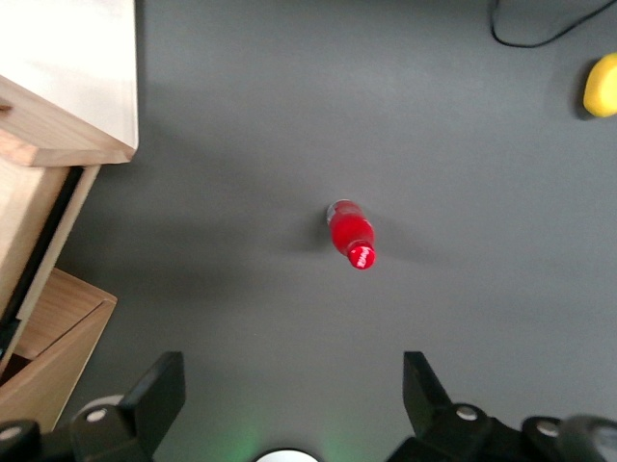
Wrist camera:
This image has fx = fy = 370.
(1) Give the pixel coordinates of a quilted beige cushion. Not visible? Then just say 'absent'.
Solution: absent
(2) Locate the red bottle and estimate the distance from the camera (m). Not visible? Then just say 'absent'.
Solution: column 351, row 236, 0.420 m
